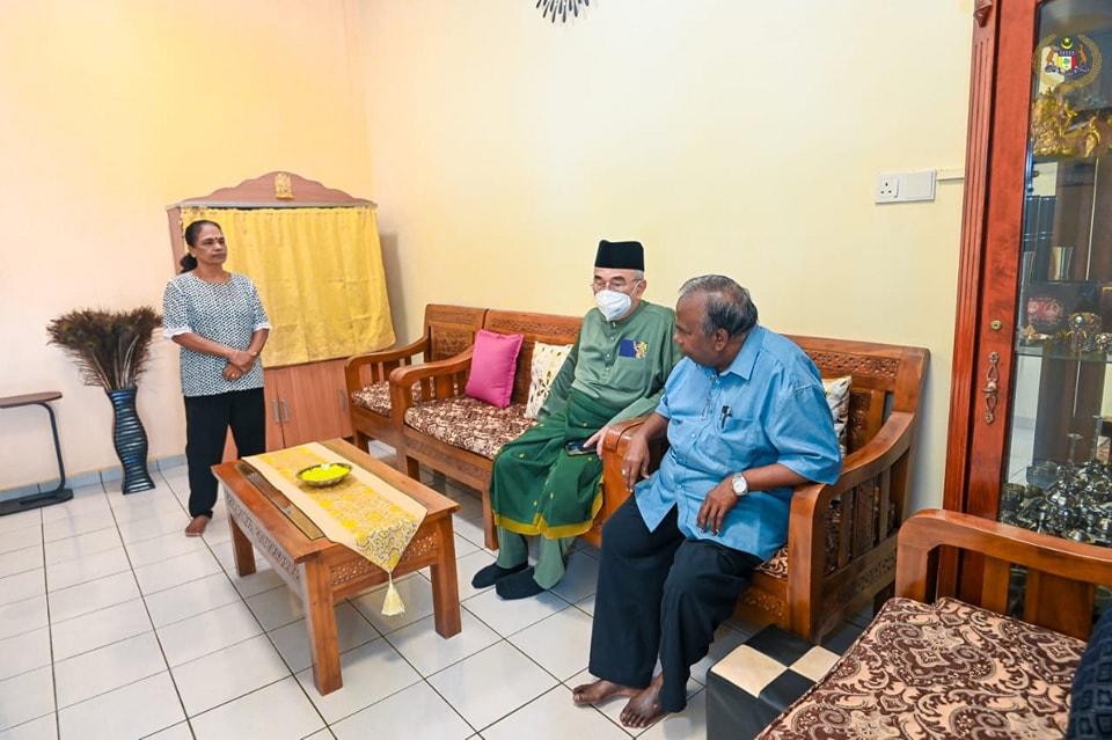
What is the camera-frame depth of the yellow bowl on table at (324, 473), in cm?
227.3
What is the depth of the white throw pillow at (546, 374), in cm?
297.9
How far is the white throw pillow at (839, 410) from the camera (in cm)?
202.1
